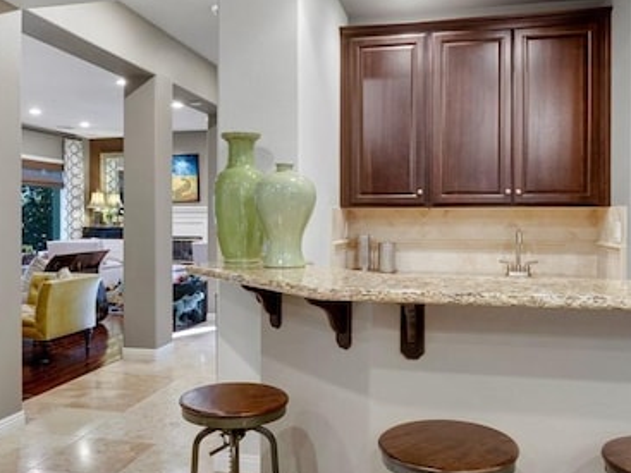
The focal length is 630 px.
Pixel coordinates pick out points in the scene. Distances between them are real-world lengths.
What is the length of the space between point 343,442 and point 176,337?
4562mm

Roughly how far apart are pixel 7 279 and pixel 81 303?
232 cm

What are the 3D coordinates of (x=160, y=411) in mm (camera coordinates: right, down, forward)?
(-1023, 1156, 4096)

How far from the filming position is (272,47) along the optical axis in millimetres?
3038

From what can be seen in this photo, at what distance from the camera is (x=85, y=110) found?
8876 millimetres

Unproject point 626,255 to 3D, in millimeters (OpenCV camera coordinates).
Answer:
(1716, 105, 3667)

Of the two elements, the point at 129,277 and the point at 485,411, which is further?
the point at 129,277

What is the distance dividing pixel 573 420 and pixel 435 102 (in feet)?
8.34

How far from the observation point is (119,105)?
853 cm

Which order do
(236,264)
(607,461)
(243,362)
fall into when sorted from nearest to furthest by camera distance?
(607,461), (236,264), (243,362)

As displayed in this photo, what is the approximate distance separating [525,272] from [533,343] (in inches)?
95.0

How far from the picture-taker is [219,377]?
3.10 m

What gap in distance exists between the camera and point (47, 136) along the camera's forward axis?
10727mm

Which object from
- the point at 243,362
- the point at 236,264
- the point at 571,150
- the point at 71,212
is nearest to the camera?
the point at 236,264

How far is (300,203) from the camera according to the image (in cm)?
237

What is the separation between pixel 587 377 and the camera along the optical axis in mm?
2034

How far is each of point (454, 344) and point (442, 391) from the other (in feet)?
0.52

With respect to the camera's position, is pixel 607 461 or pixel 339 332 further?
pixel 339 332

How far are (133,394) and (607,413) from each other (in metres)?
3.39

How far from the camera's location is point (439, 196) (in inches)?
163

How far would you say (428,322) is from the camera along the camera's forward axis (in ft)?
6.96

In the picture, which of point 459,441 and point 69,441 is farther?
point 69,441

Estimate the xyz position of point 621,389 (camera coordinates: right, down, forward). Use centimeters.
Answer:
(93, 47, 201)
